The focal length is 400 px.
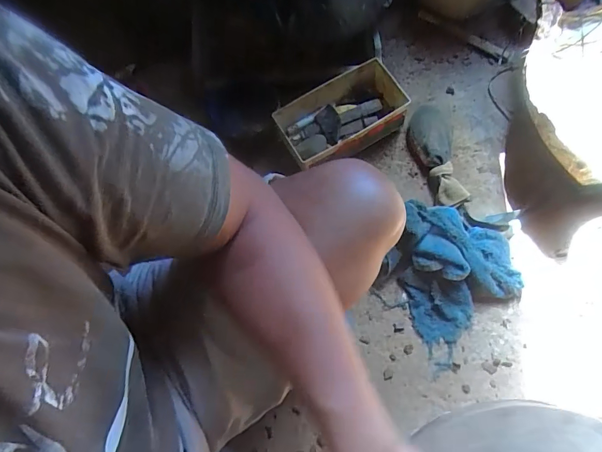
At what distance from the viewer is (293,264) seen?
338 mm

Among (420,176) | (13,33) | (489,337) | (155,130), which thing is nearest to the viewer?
(13,33)

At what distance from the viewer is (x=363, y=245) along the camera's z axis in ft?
1.235

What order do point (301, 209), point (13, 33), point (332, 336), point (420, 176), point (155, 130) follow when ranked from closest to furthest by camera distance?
point (13, 33) < point (155, 130) < point (332, 336) < point (301, 209) < point (420, 176)

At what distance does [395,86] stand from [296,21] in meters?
0.226

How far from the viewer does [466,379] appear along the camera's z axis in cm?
68.6

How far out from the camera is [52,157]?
0.646ft

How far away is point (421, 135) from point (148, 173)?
2.122 ft

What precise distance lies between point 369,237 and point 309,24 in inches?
21.18

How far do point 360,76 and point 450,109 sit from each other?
0.208m

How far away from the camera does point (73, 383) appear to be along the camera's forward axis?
0.771 feet

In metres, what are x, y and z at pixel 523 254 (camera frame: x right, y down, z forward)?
(0.427, 0.055, 0.732)

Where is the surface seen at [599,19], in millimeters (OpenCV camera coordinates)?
(561, -387, 703)

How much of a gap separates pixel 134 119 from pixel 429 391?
0.660 m

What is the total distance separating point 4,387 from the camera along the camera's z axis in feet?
0.619

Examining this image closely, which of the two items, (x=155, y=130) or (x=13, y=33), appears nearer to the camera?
(x=13, y=33)

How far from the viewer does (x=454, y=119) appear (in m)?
0.801

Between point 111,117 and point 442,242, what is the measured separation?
589 mm

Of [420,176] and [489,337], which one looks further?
[420,176]

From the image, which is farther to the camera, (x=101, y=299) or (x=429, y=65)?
(x=429, y=65)

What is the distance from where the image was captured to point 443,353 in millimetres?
704

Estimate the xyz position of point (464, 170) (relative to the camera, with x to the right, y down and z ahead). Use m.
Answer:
(0.333, -0.113, 0.783)

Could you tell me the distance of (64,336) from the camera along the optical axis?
0.747ft
